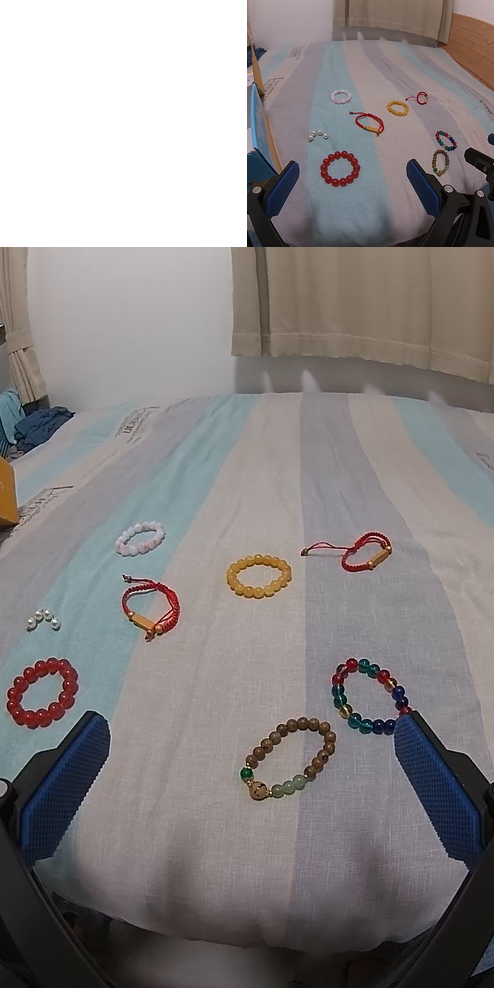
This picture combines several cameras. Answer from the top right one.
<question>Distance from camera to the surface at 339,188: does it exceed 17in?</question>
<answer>nope</answer>
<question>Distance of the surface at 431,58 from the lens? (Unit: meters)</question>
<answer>Close to 0.990m.</answer>
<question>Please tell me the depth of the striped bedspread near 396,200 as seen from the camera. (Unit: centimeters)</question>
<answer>Approximately 20.2cm.</answer>
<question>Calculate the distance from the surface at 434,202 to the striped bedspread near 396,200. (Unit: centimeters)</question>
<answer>About 16.3cm.</answer>
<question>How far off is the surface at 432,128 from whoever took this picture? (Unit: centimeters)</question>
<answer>The surface at 432,128 sits about 34.3cm away.</answer>
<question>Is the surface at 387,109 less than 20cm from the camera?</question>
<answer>nope</answer>
